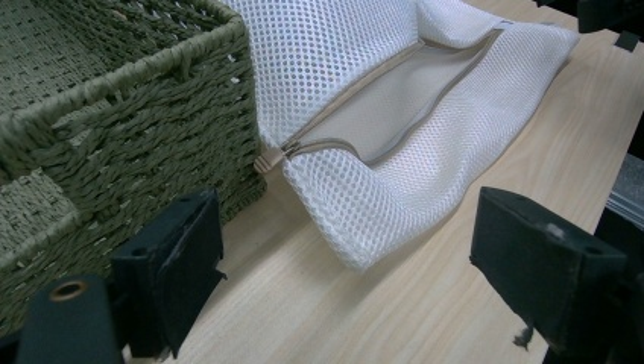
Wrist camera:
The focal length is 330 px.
Prompt: Is pixel (255, 205) more distant from the camera than 4 inches? Reply YES or NO.
Response: YES

Prompt: Is pixel (64, 211) more distant from the camera than 5 inches? Reply YES or NO.
Response: YES

Prompt: Is pixel (160, 25) more distant from the camera than 10 inches? Reply YES or NO.
Response: NO

